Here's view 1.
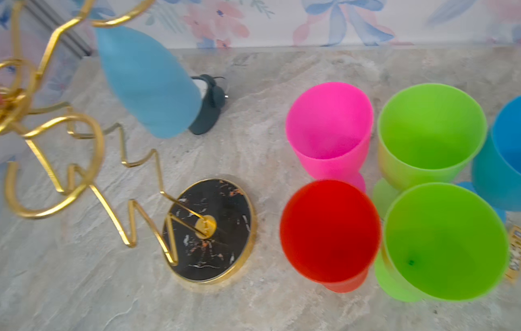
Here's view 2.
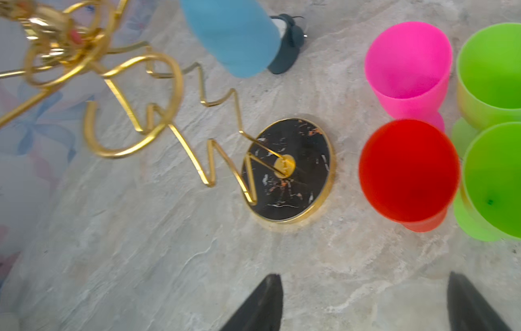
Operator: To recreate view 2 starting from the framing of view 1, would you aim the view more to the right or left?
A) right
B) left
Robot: B) left
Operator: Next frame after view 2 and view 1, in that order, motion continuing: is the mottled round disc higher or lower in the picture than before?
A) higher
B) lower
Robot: B) lower
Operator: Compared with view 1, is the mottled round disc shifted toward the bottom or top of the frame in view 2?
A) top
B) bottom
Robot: A) top
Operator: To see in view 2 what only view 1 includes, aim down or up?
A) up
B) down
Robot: A) up
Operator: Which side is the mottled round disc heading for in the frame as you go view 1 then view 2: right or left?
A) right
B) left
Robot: A) right
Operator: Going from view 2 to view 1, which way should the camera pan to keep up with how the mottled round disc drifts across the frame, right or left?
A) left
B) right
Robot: A) left
